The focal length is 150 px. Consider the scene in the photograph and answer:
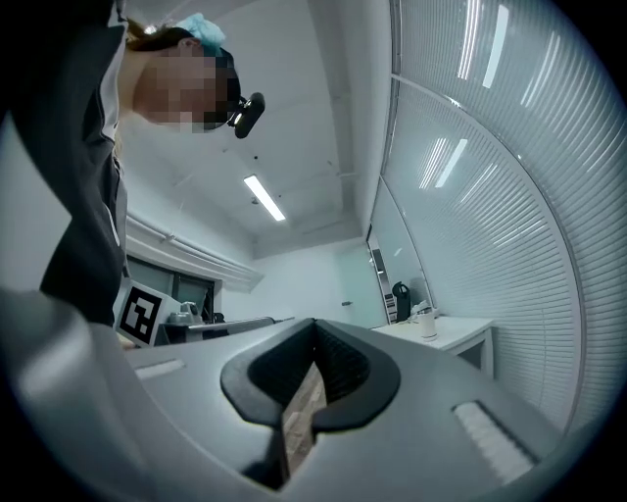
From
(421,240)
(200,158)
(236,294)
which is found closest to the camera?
(421,240)

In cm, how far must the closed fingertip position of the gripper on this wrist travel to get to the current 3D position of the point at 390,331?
117.1

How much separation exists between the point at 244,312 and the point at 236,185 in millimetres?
2832

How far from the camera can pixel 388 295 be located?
9.668 ft

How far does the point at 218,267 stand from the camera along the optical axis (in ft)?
8.60

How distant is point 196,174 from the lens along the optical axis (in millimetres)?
2029

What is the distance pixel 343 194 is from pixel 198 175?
3.05m

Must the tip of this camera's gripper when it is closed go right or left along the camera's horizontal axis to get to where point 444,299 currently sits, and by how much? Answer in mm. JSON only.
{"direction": "right", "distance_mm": 997}

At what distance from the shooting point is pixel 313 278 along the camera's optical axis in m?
3.37

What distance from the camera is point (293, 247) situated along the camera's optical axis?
12.473ft

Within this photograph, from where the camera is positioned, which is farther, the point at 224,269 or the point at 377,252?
the point at 377,252

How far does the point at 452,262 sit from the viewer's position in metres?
0.79

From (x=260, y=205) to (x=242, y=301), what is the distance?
231.0 cm

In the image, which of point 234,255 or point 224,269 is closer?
point 224,269

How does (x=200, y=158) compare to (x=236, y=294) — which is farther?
(x=236, y=294)

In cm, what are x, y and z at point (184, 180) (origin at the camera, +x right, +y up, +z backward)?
(-242.3, 120.5, -204.4)

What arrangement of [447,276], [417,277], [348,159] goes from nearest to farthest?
[447,276], [417,277], [348,159]

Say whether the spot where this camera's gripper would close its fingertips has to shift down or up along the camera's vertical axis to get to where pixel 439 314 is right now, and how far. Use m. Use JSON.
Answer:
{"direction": "down", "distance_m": 0.495}

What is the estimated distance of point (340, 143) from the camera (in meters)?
2.25

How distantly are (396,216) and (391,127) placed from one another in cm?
90.2

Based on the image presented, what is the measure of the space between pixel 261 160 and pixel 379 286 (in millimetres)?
3373

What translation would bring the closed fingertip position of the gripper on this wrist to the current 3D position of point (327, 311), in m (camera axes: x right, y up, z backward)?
(0.241, -1.344, -2.933)

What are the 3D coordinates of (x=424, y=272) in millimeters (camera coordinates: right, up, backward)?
(970, -229, -1153)

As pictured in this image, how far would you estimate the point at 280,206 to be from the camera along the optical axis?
343.3cm

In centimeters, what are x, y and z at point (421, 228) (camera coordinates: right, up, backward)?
(88.5, 14.9, -109.5)

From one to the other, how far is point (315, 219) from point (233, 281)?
2.60 meters

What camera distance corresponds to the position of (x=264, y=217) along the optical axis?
3.58 m
